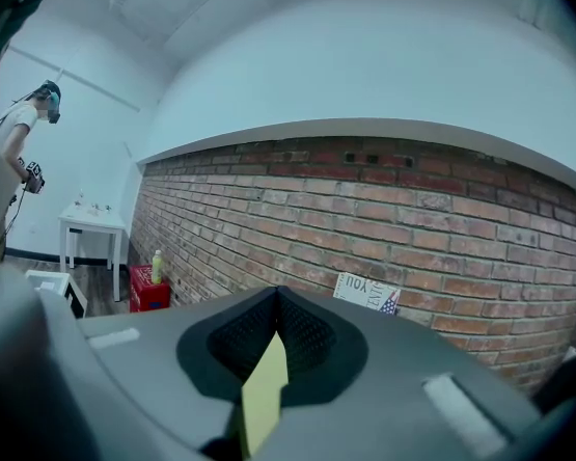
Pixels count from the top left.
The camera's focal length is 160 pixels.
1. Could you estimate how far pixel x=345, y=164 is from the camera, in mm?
Around 481 millimetres
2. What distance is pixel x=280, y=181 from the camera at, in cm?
Around 58.1 centimetres
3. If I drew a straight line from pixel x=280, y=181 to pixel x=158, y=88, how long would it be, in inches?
Around 99.4 inches
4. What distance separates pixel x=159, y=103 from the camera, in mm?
Around 1322 millimetres
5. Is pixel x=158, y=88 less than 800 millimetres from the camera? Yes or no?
No
